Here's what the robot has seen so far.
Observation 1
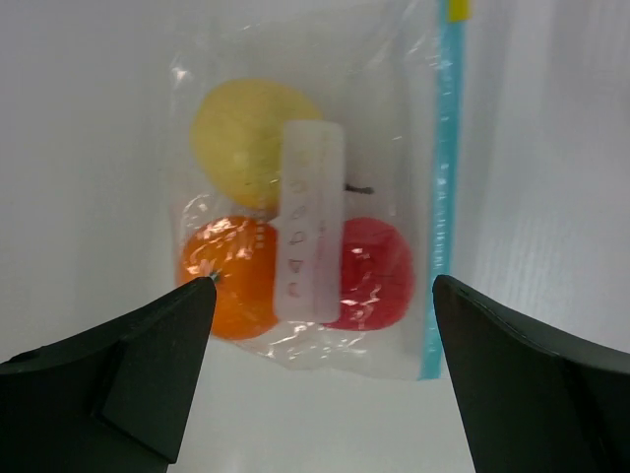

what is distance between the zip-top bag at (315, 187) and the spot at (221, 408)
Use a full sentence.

Measured point to point, the zip-top bag at (315, 187) and the spot at (221, 408) are 19.9 cm apart.

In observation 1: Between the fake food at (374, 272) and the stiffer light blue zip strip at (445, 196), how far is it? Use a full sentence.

The distance separating the stiffer light blue zip strip at (445, 196) and the fake food at (374, 272) is roughly 5.6 cm.

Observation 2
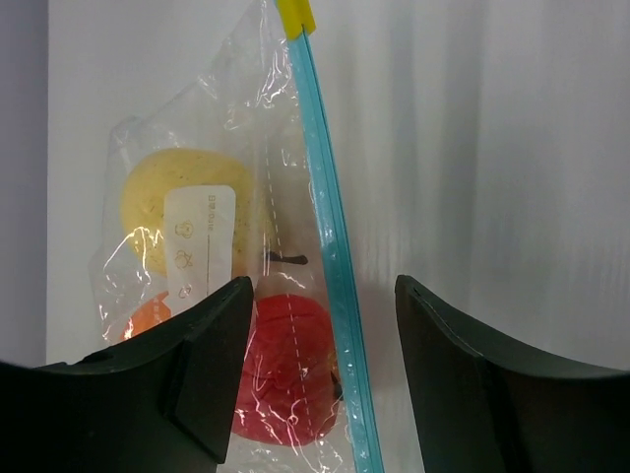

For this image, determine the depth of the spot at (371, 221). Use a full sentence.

The spot at (371, 221) has a depth from the camera of 19.1 cm.

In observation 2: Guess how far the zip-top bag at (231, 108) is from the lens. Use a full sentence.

Seen from the camera, the zip-top bag at (231, 108) lies at a depth of 25.6 cm.

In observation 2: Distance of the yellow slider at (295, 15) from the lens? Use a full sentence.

The distance between the lens and the yellow slider at (295, 15) is 12.8 cm.

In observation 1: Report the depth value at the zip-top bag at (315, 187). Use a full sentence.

Relative to the camera, the zip-top bag at (315, 187) sits at a depth of 20.2 cm.

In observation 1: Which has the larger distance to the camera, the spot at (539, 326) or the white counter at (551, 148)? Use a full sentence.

Seen from the camera, of the spot at (539, 326) and the white counter at (551, 148) the further one is the white counter at (551, 148).

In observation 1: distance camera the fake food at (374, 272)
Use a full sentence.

In camera coordinates, the fake food at (374, 272) has a depth of 20.7 cm.

